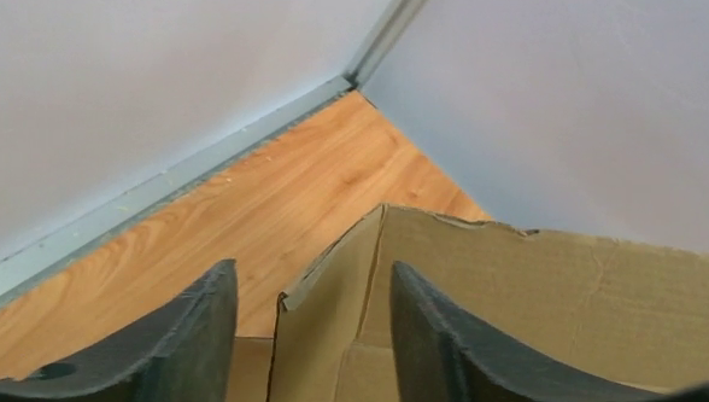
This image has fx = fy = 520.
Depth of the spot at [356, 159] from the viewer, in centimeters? About 62.1 centimeters.
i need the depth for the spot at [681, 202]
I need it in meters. Somewhere near 0.649 meters.
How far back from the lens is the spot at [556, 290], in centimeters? 18.1 centimeters or so.
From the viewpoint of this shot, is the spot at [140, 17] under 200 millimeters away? nope
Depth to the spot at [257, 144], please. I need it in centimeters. It's roughly 56.6 centimeters from the lens.
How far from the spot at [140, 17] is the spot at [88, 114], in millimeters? They're about 73 millimeters apart.
